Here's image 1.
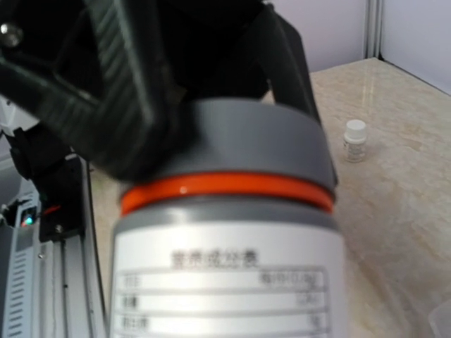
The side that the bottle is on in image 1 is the right.
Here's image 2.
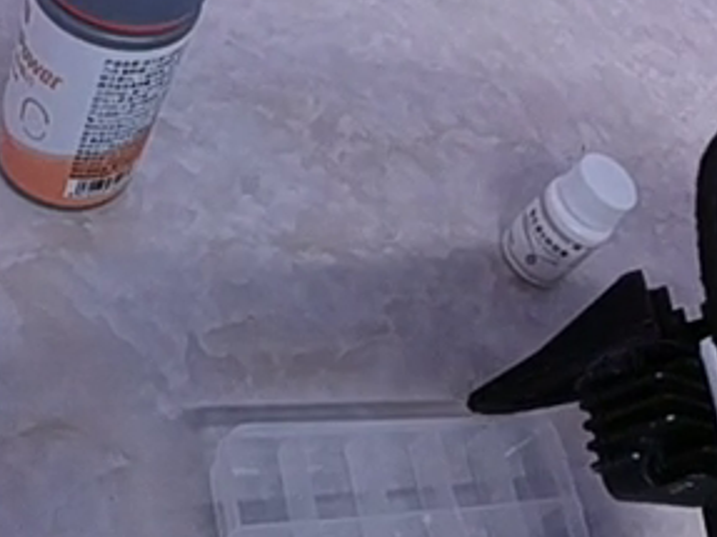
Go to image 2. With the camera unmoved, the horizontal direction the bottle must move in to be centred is left.
